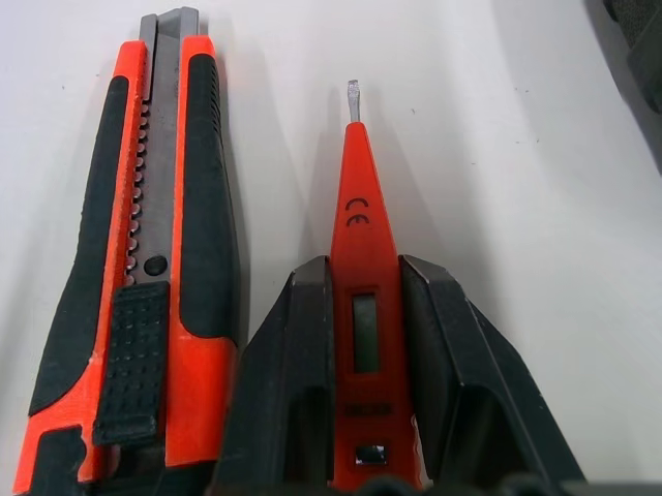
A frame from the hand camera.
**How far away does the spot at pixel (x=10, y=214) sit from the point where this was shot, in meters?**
Its depth is about 0.111m.

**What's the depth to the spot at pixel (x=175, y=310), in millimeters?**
It's roughly 85mm from the lens.

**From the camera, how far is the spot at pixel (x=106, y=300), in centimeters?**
The camera is 8.7cm from the spot at pixel (x=106, y=300).

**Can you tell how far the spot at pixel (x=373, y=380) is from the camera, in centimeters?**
Estimated at 7.9cm.

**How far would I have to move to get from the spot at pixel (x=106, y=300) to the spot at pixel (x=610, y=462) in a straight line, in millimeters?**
Best guess: 109mm.

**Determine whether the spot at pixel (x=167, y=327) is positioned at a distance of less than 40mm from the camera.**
No.

